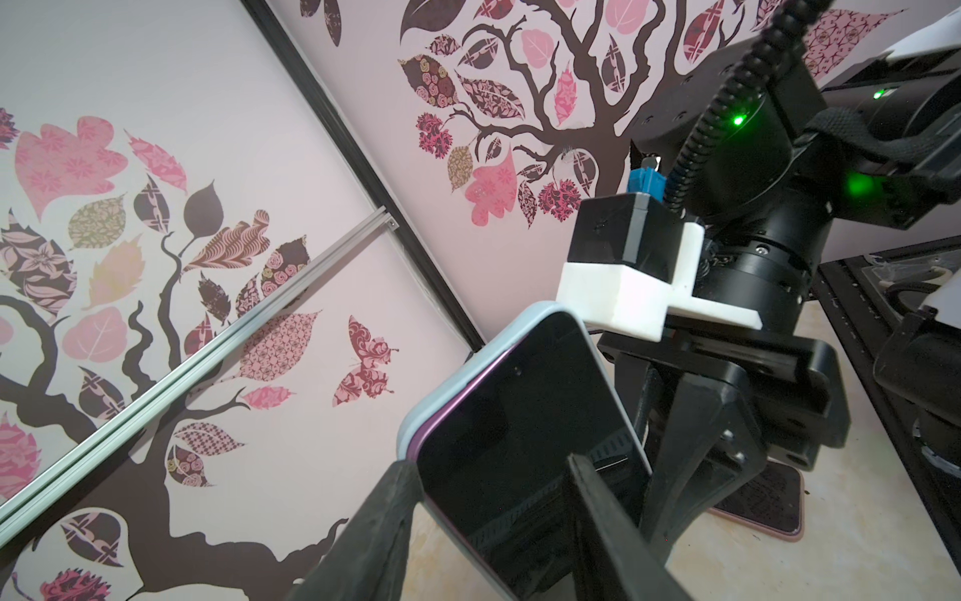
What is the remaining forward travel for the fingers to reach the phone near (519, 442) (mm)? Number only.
15
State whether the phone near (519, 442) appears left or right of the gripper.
right
